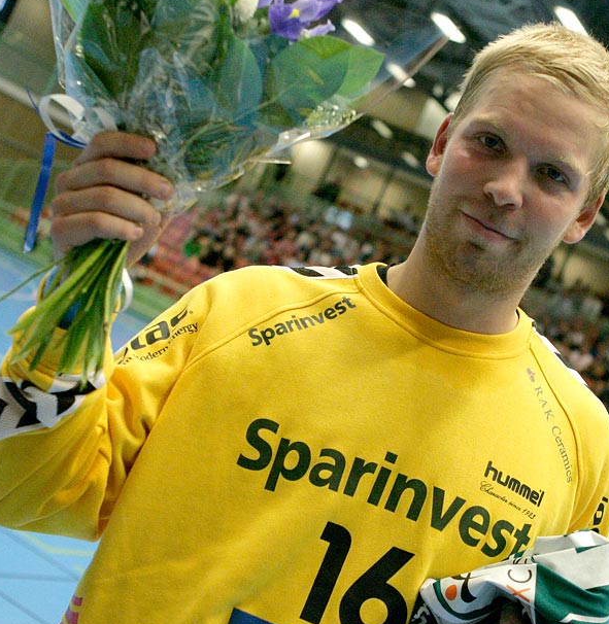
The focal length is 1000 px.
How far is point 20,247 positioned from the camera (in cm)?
2182

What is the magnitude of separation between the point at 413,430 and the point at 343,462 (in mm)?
128

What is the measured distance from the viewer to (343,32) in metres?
1.48

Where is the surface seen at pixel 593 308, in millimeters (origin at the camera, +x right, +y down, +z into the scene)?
(7421, -93, 25593)

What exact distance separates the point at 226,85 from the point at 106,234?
267mm

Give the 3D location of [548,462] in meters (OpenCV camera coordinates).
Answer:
(0.40, 0.25, 1.63)

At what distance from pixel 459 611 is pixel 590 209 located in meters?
0.78

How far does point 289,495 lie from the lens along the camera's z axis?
4.83 ft

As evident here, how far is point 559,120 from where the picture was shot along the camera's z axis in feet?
5.21

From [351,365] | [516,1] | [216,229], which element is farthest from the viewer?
[216,229]

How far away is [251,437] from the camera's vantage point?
4.88ft

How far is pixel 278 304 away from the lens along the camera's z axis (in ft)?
5.28

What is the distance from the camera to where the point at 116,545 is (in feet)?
4.75

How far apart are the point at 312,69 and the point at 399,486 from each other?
621mm

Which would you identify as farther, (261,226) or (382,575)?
(261,226)

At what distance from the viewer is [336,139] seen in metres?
29.4

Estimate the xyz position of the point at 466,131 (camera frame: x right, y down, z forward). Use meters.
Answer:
(0.26, -0.29, 1.63)

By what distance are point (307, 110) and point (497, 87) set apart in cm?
37

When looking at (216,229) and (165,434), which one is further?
(216,229)

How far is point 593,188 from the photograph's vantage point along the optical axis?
5.61 feet

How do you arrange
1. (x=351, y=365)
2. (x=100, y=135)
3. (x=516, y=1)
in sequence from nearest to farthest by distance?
(x=100, y=135) → (x=351, y=365) → (x=516, y=1)

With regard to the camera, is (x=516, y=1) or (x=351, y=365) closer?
(x=351, y=365)

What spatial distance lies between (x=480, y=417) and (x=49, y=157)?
0.77m
